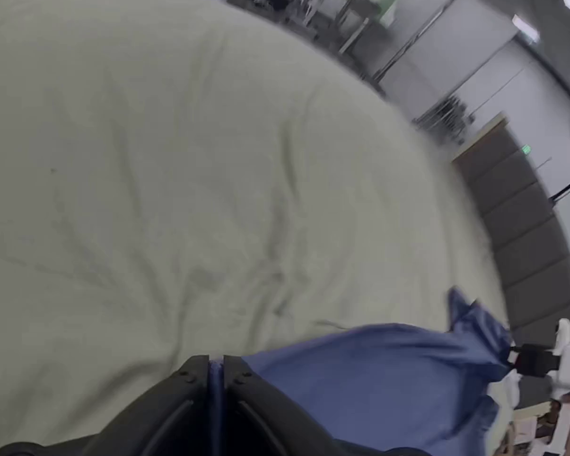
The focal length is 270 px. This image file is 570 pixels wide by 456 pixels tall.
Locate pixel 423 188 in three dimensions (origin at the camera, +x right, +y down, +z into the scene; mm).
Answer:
(368, -104, 658)

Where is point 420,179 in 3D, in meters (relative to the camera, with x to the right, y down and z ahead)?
(0.372, -0.131, 0.678)

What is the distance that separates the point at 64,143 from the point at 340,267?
28.5cm

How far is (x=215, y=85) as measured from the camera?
303mm

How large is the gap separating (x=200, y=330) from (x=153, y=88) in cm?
24.7

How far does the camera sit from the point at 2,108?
4.89 inches

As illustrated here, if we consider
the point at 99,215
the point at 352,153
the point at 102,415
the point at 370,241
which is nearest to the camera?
the point at 102,415

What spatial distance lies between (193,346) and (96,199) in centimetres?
12.3

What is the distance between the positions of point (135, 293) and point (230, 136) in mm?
189

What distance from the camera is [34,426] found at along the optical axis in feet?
0.23

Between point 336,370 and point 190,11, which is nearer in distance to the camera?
point 336,370

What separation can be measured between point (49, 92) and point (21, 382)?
0.24m

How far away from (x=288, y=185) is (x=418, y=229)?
33.5cm

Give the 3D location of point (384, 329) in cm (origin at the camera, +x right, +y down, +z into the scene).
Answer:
(11.5, 10.9, 27.7)

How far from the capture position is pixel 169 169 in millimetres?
204

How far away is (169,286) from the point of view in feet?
0.53

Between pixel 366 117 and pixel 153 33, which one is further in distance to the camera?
pixel 366 117

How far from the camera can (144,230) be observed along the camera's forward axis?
0.554ft

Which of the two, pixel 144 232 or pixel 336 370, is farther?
pixel 336 370

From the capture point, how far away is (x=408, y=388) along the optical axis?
269 millimetres

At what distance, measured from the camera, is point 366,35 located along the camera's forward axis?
3.26 metres

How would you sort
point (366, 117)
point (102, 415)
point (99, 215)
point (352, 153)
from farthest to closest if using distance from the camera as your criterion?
point (366, 117) → point (352, 153) → point (99, 215) → point (102, 415)

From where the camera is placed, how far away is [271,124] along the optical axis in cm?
33.0
